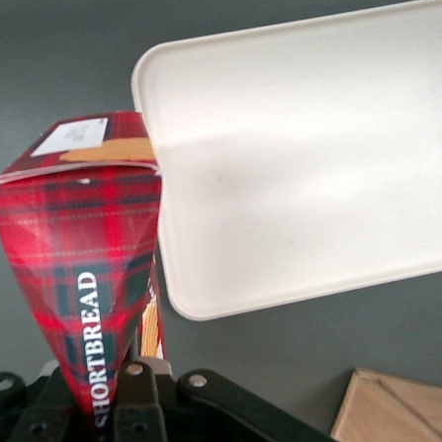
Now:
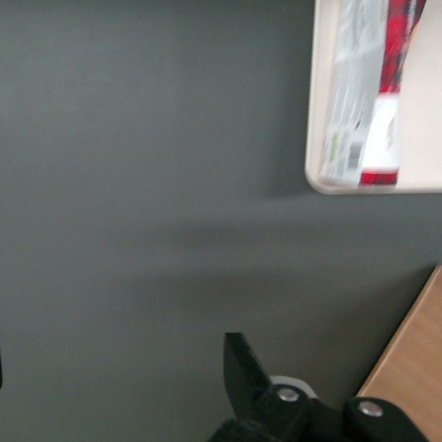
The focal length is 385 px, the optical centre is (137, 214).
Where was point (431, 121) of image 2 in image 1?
[313, 209]
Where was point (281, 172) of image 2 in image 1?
hidden
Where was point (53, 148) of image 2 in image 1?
out of view
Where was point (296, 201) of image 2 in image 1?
[169, 330]
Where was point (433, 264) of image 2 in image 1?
[351, 369]
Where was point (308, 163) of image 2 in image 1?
[172, 286]
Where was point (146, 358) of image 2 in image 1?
out of view
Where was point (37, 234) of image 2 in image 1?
out of view
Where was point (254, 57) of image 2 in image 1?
hidden
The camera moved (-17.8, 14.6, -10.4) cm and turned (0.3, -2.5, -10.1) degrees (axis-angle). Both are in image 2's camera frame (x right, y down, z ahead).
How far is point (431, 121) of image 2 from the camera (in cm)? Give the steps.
In image 1: (313, 209)
Lens distortion: small
Corrected for the turn = (313, 209) rotated by (-0.3, 2.5, 10.1) degrees = (332, 244)
Parallax in y = 244 - 121 = 123 px
Pixels from centre = 244 - 214 = 30 px
Depth = (focal length × move down - pixels from centre × move ahead) / parallax = (385 × 14.6 - 30 × (-10.4)) / 123 = (5621 - (-312)) / 123 = 5933 / 123 = 48.2 cm
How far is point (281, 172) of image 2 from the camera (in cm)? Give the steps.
In image 1: hidden, so can't triangulate
Depth by eye ≈ 49.1 cm
